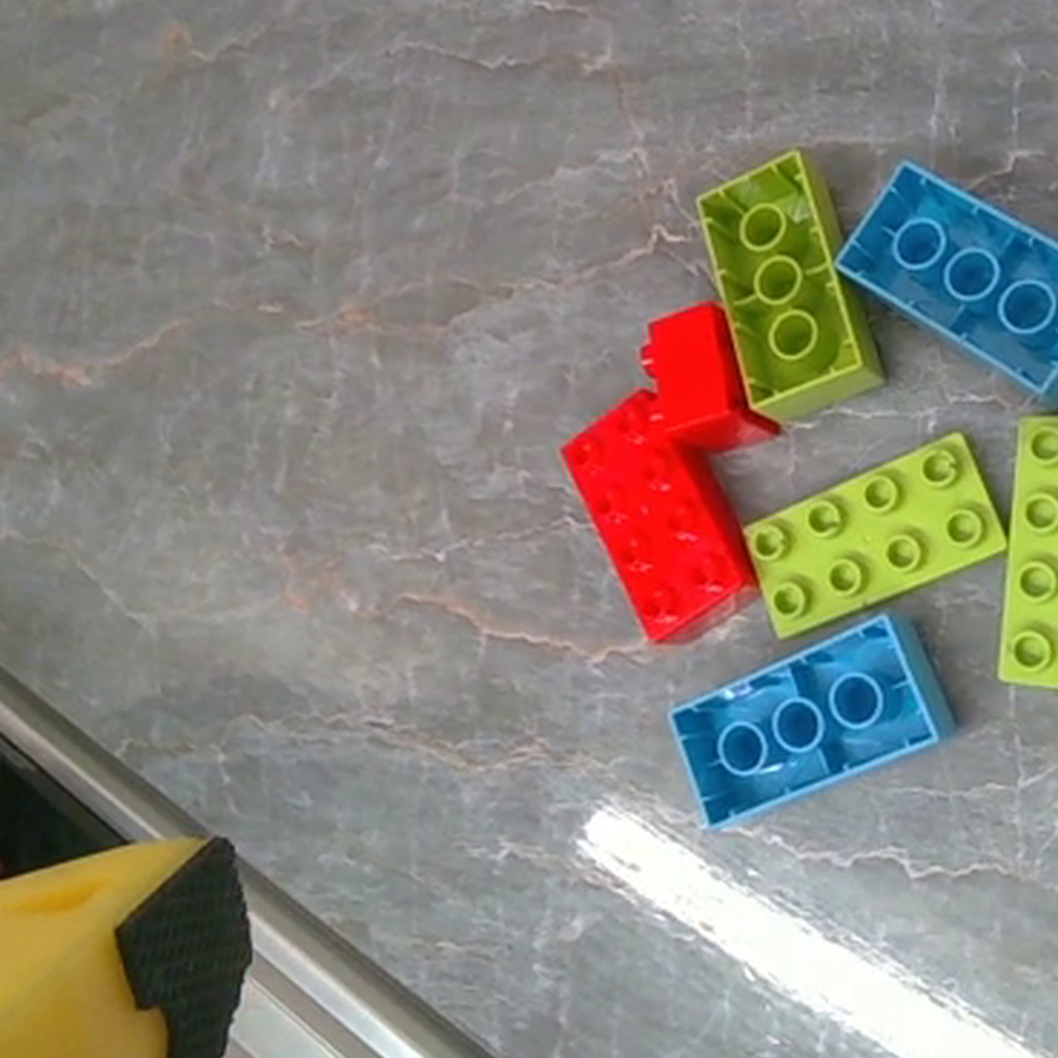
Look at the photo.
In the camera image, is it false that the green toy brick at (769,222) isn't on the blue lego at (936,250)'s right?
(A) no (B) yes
A
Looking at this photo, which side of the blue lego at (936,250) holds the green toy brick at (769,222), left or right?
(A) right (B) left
B
